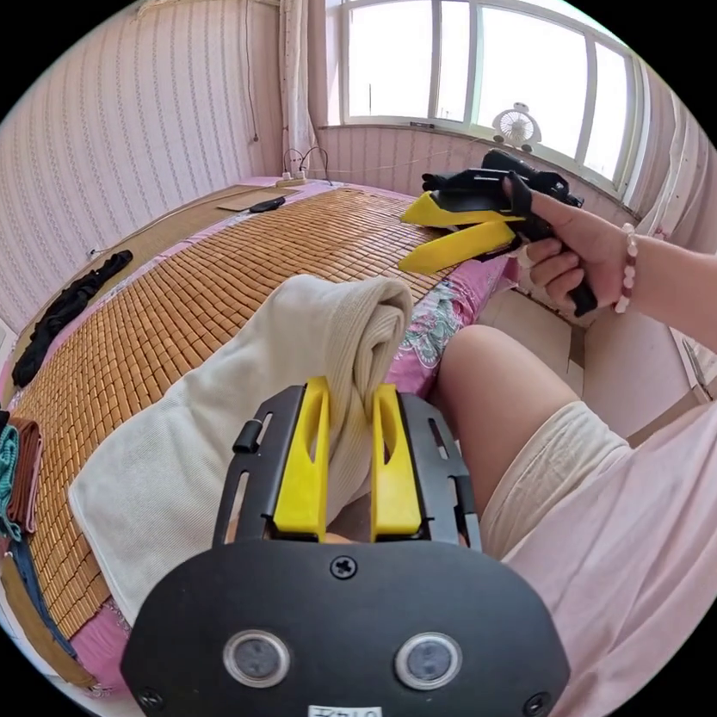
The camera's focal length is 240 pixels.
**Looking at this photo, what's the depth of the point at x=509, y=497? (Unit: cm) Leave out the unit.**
20.8

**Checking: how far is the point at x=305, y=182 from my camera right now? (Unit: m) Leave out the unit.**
1.318

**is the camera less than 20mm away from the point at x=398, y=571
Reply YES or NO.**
NO

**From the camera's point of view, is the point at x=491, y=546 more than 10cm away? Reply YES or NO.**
YES

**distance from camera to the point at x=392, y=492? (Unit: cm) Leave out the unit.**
6.7

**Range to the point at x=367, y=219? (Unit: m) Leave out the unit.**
0.845

